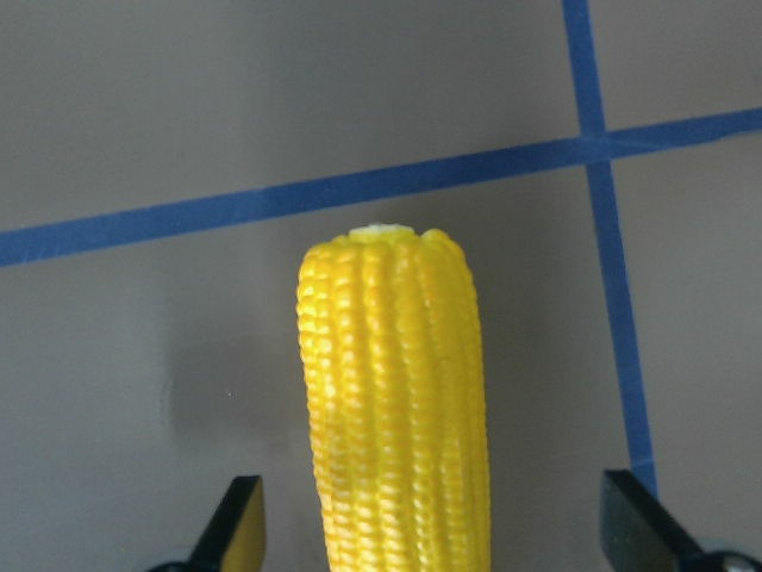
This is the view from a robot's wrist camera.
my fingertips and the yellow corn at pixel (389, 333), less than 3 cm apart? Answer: no
